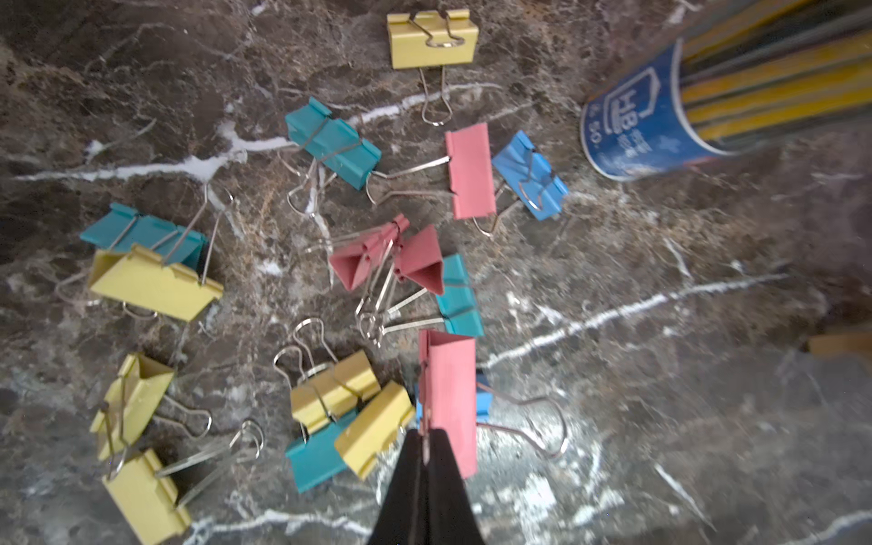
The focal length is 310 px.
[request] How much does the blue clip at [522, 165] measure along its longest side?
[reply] Estimated 0.051 m.
